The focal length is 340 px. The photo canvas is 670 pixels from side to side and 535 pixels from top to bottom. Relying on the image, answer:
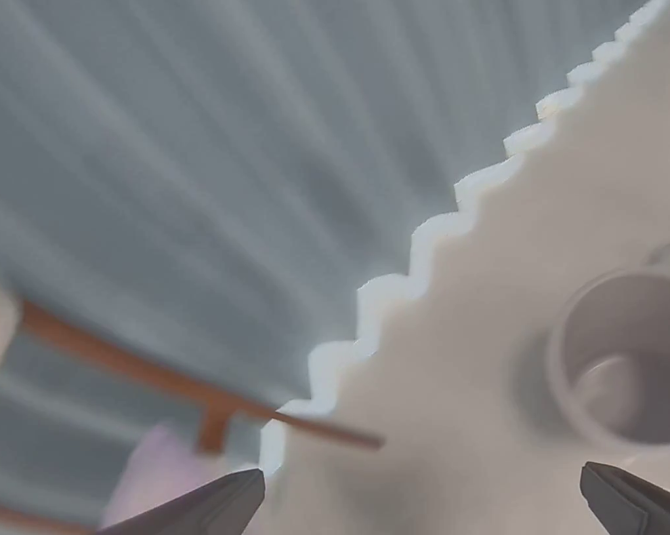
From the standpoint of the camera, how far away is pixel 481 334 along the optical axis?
2.150 feet

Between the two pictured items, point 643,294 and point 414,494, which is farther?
point 414,494

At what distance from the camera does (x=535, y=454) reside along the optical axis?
17.69 inches

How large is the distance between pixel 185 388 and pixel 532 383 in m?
0.56

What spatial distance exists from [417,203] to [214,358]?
54.9cm

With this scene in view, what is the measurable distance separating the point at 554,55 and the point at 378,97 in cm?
64.4

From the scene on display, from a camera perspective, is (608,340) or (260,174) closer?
(608,340)

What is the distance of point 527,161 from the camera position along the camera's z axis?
2.858 ft

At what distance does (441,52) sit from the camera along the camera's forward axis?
2.099 feet

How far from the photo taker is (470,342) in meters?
0.66

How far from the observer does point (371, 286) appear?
79.8cm

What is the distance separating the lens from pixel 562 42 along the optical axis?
757mm

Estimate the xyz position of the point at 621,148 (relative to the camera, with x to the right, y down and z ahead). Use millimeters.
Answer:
(748, -353, 690)

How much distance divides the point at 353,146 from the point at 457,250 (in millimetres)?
390

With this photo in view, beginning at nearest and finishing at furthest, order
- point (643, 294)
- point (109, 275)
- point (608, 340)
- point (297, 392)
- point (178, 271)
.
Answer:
point (643, 294), point (608, 340), point (109, 275), point (178, 271), point (297, 392)

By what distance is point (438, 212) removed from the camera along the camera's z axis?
2.617 feet

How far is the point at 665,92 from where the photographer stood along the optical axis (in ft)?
2.23

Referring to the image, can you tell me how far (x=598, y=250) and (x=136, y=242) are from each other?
2.857 ft

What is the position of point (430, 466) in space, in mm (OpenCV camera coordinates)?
(164, 371, 549)

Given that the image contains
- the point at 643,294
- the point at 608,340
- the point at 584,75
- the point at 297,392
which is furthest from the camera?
the point at 584,75

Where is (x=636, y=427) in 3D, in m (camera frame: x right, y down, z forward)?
(0.455, 0.244, 0.353)

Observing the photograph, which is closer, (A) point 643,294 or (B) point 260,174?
(A) point 643,294

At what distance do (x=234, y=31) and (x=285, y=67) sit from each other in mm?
92
